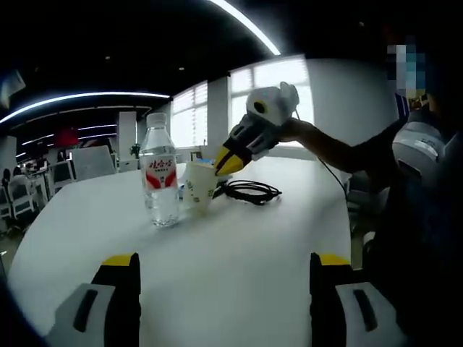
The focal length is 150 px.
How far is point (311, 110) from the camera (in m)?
2.06
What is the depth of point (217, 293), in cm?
10.9
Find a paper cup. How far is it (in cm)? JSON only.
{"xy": [200, 173], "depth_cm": 25.3}
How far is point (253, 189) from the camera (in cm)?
43.1
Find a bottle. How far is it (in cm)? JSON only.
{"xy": [156, 150], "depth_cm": 19.1}
